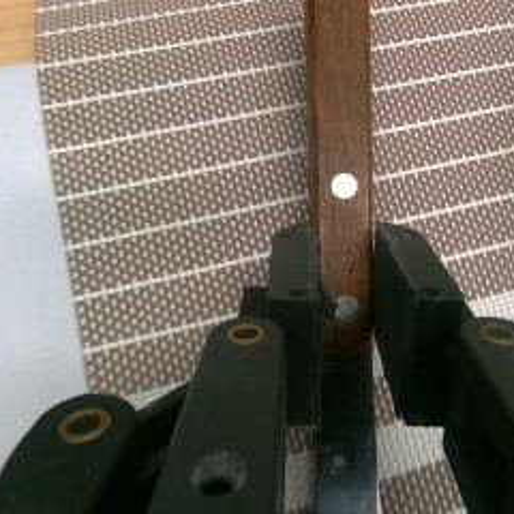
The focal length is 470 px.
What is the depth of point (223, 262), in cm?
11.8
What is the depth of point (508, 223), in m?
0.127
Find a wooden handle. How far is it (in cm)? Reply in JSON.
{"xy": [337, 26], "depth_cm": 10.0}
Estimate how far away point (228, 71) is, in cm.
13.1
